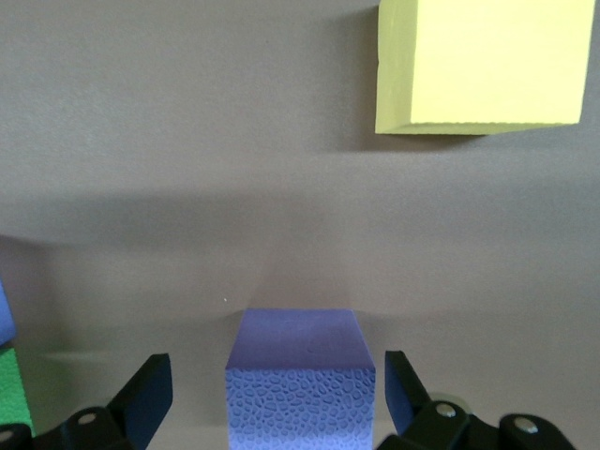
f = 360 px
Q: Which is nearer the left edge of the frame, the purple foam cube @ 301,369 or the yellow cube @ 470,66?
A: the purple foam cube
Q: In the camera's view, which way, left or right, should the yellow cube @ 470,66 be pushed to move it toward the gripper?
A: left
